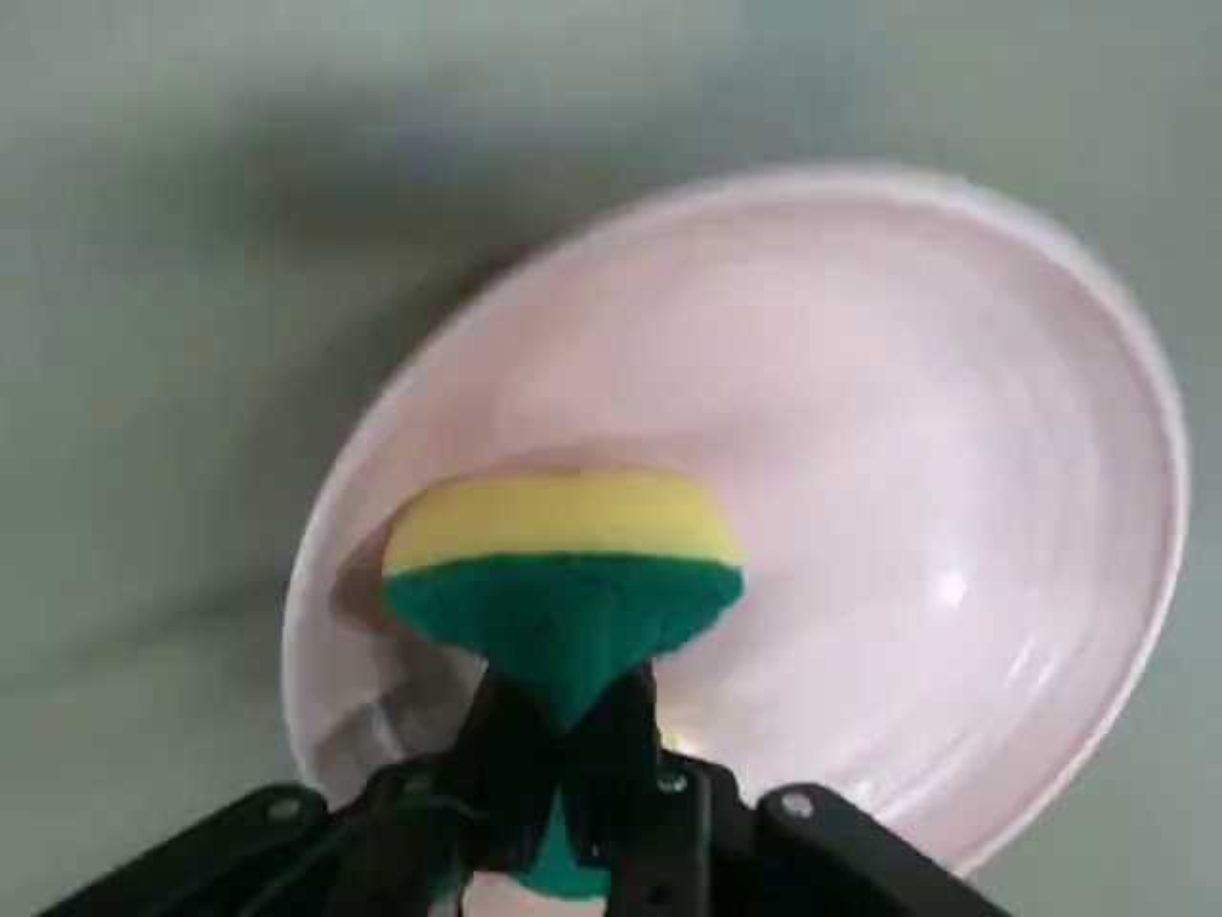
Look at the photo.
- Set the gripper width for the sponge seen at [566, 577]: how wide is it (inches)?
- 2.2 in
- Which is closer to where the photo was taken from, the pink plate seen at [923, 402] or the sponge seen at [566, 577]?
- The sponge
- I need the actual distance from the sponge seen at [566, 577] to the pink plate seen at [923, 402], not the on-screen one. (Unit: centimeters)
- 9.0 cm
